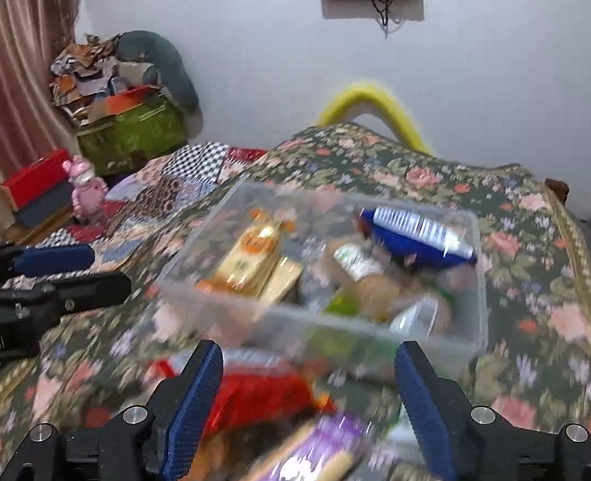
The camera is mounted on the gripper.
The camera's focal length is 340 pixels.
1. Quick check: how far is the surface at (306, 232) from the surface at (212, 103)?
It comes to 151.7 cm.
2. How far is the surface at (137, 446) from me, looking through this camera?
It's 6.1 cm away.
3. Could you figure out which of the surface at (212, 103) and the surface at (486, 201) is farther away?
The surface at (212, 103), I'd say.
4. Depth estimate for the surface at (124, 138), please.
It's about 141.2 cm away.
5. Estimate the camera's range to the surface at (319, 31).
Maybe 126.3 cm.
